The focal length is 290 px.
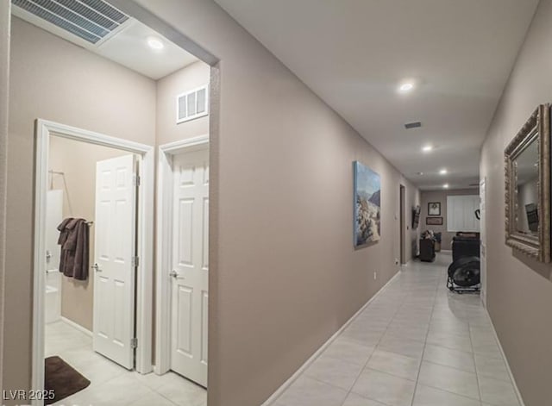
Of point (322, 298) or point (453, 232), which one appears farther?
point (453, 232)

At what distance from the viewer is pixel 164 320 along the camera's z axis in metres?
2.64

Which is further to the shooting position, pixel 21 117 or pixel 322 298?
pixel 322 298

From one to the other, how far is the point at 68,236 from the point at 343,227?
11.2ft

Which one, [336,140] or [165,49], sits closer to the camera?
[165,49]

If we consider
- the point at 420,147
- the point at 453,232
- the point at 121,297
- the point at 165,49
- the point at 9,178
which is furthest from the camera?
the point at 453,232

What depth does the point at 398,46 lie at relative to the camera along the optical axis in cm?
214

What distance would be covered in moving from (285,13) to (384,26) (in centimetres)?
67

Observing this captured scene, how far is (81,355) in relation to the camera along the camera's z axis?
2957mm

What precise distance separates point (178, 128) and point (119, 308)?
1.83 m

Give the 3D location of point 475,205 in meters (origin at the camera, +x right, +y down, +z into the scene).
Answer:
(7.88, 0.10, 11.34)

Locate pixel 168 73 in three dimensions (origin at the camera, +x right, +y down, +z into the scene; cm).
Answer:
(-99, -119, 264)

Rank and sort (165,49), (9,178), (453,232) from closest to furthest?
1. (9,178)
2. (165,49)
3. (453,232)

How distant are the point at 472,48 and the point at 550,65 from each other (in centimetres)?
78

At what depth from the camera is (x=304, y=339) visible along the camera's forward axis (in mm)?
2617

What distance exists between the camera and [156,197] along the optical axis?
270cm

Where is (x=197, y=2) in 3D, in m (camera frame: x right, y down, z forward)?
(-0.43, -1.12, 1.60)

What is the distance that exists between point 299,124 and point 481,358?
290cm

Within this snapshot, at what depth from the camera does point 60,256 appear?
371 centimetres

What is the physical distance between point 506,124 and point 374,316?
2.83 m

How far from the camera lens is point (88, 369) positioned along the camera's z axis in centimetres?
270

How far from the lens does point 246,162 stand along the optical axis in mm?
1929

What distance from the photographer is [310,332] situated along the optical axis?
2.73 metres
